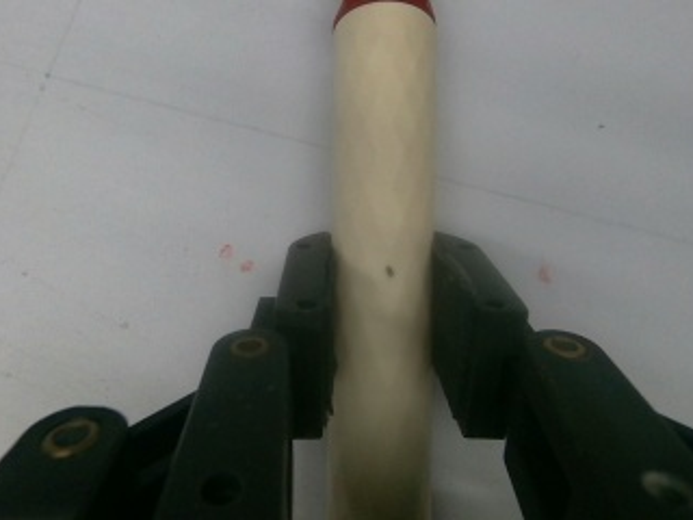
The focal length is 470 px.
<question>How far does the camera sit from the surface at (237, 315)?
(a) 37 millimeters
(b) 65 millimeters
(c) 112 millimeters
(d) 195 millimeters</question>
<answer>(c) 112 millimeters</answer>
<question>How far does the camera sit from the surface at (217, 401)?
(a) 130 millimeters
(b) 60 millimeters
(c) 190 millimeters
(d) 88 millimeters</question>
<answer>(b) 60 millimeters</answer>
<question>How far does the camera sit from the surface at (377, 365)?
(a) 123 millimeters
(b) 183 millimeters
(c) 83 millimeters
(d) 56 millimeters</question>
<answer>(c) 83 millimeters</answer>
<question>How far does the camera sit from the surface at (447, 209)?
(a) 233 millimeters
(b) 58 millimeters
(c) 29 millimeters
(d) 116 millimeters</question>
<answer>(d) 116 millimeters</answer>
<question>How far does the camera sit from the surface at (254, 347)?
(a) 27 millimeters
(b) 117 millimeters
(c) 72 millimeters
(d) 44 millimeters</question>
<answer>(c) 72 millimeters</answer>
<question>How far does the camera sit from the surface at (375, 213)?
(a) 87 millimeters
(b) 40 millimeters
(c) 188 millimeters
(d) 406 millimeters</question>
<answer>(a) 87 millimeters</answer>
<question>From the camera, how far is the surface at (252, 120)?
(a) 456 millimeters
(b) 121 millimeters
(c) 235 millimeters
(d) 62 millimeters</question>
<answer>(b) 121 millimeters</answer>
